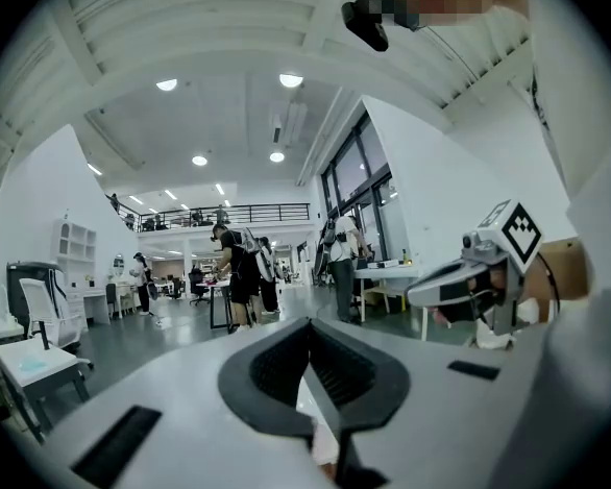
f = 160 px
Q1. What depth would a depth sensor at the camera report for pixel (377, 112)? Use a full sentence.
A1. The camera depth at pixel (377, 112) is 2.59 m.

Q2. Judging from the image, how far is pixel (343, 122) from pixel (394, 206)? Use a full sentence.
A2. Measured in 3D, the distance from pixel (343, 122) to pixel (394, 206) is 2.94 m.

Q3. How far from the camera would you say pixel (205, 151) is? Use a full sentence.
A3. Relative to the camera, pixel (205, 151) sits at a depth of 5.14 m.

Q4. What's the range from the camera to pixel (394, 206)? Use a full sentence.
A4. In camera coordinates, pixel (394, 206) has a depth of 3.19 m.

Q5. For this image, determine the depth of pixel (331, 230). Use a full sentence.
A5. The distance between the lens and pixel (331, 230) is 2.10 m.

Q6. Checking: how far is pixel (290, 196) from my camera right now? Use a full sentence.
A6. Pixel (290, 196) lies at roughly 7.04 m from the camera.

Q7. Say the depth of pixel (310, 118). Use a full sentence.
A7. The depth of pixel (310, 118) is 4.39 m.

